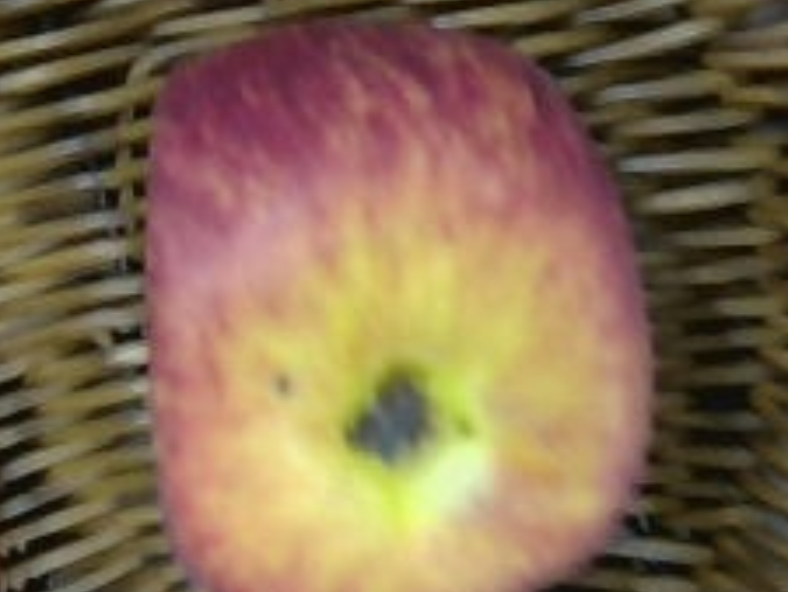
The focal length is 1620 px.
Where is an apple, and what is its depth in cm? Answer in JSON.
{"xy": [401, 338], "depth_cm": 16.6}
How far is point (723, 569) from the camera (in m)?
0.242
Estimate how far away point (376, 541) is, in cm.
17.0
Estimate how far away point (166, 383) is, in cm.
17.3
